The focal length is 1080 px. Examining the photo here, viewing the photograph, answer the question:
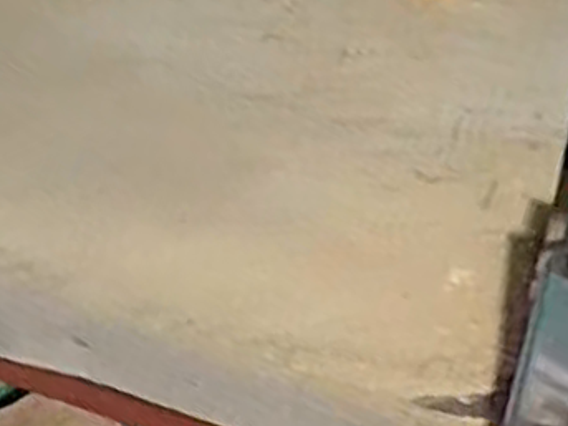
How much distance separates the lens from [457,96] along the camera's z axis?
737 mm

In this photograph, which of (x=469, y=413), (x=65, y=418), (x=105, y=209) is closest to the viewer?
(x=469, y=413)

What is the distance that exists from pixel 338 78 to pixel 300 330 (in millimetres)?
197

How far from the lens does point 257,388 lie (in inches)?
25.20

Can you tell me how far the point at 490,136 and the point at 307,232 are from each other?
5.60 inches

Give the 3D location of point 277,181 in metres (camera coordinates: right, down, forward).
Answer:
(-0.005, -0.020, 0.697)

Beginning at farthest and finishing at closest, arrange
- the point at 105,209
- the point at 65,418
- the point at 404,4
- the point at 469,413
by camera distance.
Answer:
the point at 65,418 → the point at 404,4 → the point at 105,209 → the point at 469,413

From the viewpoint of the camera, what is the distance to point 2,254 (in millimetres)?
655

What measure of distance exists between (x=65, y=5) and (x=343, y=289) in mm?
319

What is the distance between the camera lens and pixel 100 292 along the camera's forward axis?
26.03 inches

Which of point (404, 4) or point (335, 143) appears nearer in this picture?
point (335, 143)

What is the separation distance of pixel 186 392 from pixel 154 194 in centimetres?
12.9

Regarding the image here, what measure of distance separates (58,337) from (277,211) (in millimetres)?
158

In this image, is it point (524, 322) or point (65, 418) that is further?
point (65, 418)

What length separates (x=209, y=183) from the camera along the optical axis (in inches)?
27.59

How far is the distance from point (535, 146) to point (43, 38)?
35.4cm

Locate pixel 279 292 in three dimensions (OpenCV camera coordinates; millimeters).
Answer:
(-3, 47, 648)

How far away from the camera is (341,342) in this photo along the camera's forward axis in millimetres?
629

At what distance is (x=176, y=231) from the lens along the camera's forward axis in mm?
677

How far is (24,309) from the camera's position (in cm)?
66.0

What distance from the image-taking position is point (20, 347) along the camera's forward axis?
0.669 meters

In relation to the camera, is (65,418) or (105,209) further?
(65,418)

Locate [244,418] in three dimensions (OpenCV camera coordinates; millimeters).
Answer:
(-24, 124, 656)
